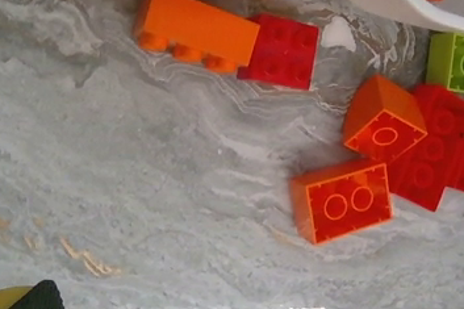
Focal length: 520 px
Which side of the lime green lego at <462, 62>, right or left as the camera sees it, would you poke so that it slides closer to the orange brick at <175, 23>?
right
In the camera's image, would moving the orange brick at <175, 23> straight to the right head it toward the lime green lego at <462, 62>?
yes
